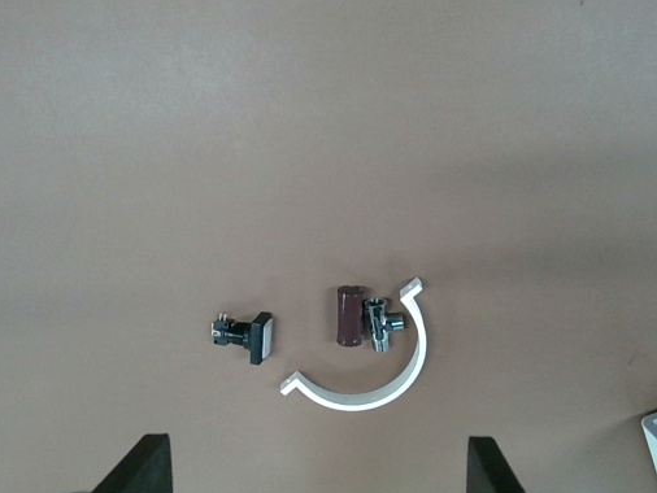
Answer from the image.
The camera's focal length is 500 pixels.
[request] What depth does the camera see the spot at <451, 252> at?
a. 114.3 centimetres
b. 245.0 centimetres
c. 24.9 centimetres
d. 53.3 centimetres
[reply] d
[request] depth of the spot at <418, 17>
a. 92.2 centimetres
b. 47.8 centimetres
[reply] b
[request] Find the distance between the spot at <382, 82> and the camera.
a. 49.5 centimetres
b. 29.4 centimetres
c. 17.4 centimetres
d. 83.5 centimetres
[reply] a
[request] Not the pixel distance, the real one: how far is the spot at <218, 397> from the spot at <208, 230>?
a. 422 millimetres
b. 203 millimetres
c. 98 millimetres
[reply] b
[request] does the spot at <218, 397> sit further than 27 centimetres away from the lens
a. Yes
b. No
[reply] a
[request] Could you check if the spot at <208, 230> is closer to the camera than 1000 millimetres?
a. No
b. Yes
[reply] b
